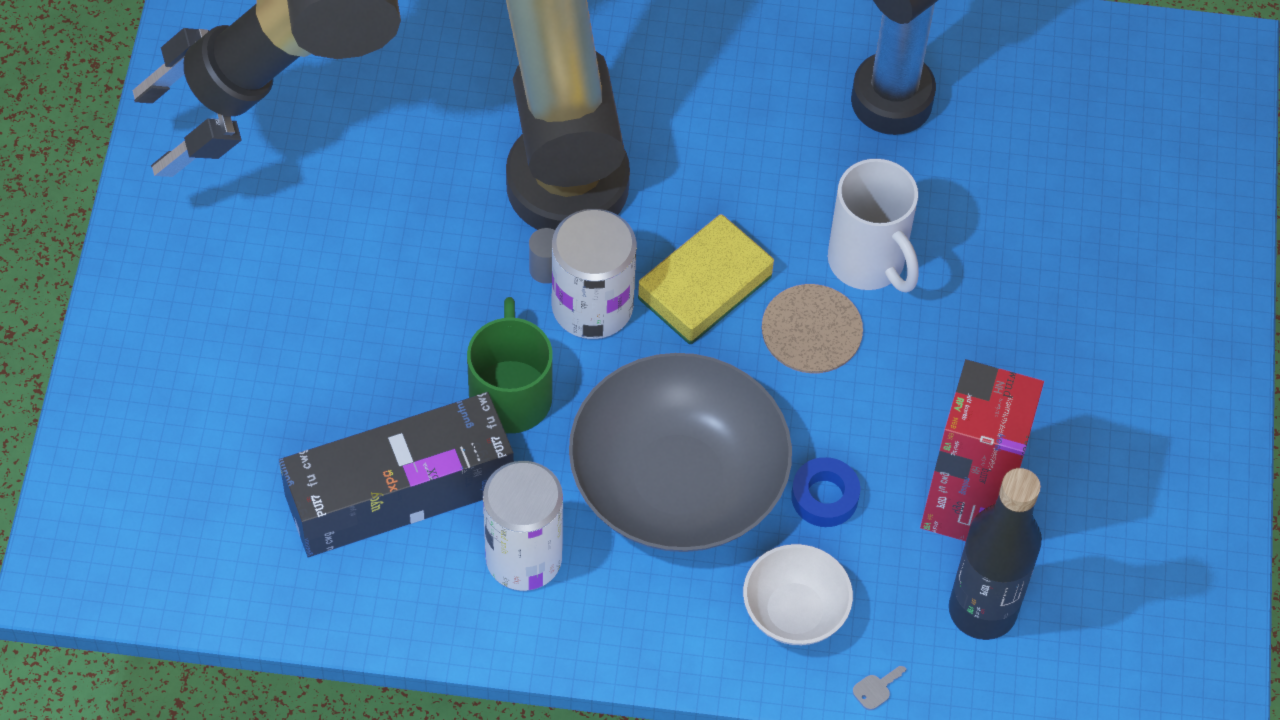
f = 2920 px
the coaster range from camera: 2.64 meters
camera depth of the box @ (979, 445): 2.40 meters
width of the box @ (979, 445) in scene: 0.07 meters
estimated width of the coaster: 0.09 meters
